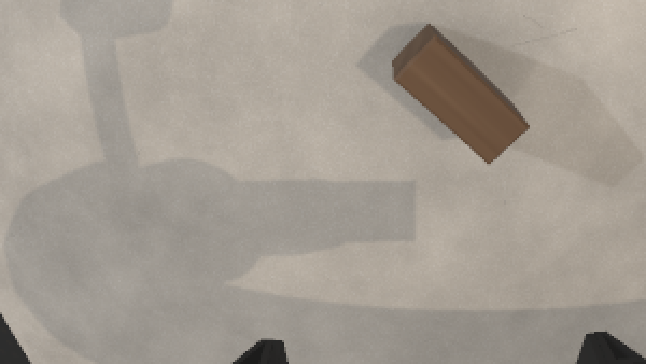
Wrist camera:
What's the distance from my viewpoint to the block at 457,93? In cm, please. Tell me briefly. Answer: The block at 457,93 is at a depth of 15.8 centimetres.
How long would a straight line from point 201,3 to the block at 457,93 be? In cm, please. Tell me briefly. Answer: The direct distance between point 201,3 and the block at 457,93 works out to 10.4 centimetres.
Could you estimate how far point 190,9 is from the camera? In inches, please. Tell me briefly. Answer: Point 190,9 appears at a camera distance of 7.3 inches.
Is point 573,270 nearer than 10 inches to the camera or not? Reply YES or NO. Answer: YES.
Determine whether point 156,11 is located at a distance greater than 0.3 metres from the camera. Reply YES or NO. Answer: NO.
